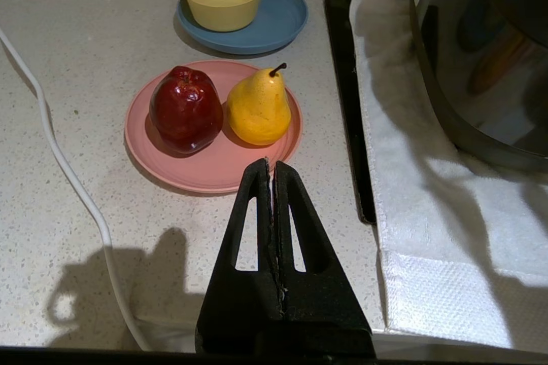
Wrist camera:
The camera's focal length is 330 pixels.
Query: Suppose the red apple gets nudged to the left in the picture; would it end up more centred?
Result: No.
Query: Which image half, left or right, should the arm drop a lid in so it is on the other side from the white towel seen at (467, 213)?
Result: Left.
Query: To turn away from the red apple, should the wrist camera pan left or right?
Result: Right.
